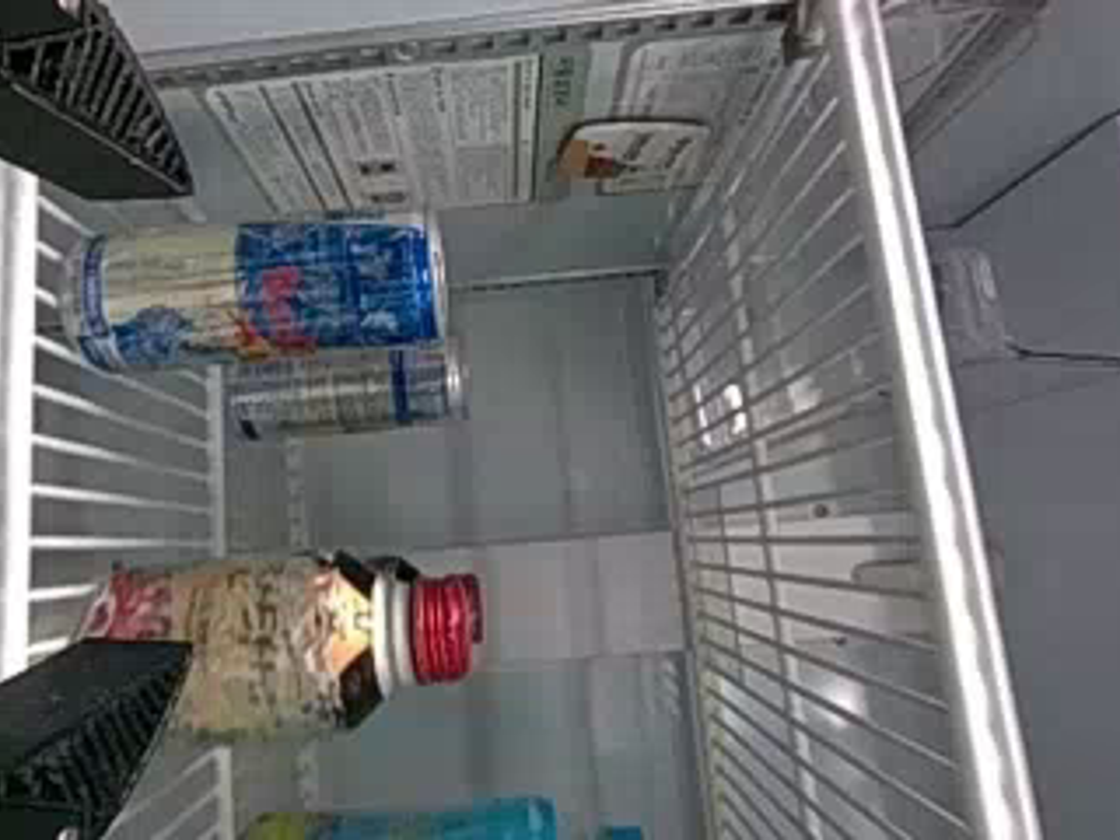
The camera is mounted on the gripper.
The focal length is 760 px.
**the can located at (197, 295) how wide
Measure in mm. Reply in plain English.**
About 47 mm, judging by the image.

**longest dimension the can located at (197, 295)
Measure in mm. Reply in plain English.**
I'd guess 135 mm.

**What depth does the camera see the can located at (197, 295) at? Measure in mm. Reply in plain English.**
It's roughly 261 mm from the lens.

